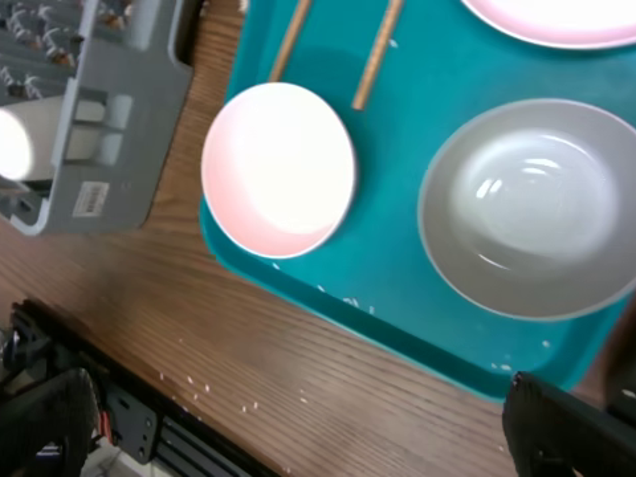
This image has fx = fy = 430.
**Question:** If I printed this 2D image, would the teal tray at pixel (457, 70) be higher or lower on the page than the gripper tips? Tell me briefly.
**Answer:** In the 2D image, the teal tray at pixel (457, 70) appears higher than the gripper tips.

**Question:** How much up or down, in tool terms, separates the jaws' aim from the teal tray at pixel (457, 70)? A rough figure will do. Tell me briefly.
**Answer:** Just 5 centimeters up.

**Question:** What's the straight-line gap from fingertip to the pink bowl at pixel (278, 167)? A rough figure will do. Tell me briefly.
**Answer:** About 25 centimeters.

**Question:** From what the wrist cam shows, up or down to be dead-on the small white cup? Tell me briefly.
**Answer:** Up from the camera's view.

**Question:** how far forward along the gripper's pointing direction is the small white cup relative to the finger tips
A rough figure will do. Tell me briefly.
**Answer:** 25 centimeters in the pointing direction.

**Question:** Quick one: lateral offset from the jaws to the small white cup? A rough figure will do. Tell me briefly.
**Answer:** Looks like 21 centimeters left.

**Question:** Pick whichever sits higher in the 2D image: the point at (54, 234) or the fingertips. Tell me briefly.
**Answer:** The point at (54, 234) is higher in the 2D image.

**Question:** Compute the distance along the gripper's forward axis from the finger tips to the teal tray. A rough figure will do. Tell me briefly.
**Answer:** About 23 centimeters along the axis.

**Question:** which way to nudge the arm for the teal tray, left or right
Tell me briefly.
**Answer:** Looks like right.

